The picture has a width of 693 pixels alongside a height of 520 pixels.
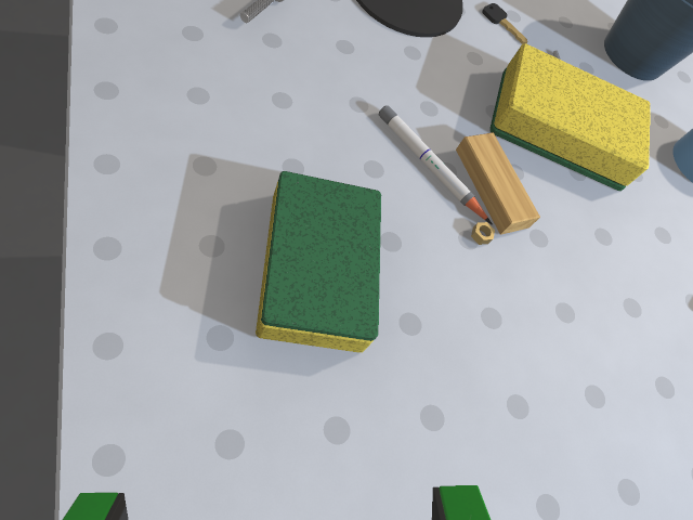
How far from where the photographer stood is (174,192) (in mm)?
346

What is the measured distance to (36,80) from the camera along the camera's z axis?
4.117 ft

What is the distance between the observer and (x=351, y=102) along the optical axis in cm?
41.7

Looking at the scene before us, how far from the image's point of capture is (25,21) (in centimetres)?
131.8

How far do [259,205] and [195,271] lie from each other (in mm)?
58

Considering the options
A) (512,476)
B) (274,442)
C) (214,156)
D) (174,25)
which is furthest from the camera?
(174,25)

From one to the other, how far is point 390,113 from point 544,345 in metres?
0.183

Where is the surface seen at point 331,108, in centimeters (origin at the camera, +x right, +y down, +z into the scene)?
(-1.0, -10.4, 40.9)

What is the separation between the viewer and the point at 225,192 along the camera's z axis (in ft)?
1.165

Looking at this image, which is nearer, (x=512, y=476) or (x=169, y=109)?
(x=512, y=476)

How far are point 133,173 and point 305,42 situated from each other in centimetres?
16.7

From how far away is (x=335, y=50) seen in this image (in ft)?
1.433

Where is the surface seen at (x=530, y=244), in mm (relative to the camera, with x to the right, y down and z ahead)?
(124, -11, 403)

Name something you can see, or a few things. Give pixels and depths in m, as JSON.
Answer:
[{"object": "cup", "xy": [651, 37], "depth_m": 0.487}, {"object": "pen", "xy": [432, 161], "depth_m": 0.401}, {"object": "nut", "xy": [484, 229], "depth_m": 0.394}, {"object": "sponge", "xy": [322, 264], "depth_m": 0.320}, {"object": "block", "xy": [497, 183], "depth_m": 0.398}, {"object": "key", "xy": [500, 17], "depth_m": 0.505}]

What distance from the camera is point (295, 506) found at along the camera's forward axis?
0.936ft

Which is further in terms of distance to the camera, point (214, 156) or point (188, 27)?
point (188, 27)

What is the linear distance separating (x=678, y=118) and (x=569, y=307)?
245 mm

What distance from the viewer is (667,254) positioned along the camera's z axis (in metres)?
0.435
